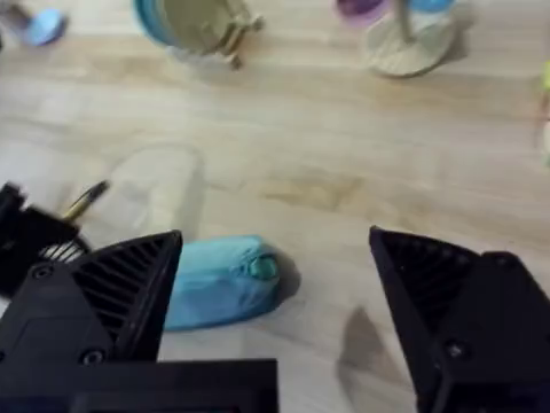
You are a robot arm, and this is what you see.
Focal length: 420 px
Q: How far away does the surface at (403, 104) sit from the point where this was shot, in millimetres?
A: Roughly 455 mm.
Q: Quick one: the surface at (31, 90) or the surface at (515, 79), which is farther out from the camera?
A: The surface at (31, 90).
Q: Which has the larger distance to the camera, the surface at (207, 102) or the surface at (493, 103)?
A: The surface at (207, 102).
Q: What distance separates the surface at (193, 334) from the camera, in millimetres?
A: Roughly 446 mm.
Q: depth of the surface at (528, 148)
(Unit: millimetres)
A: Roughly 391 mm.
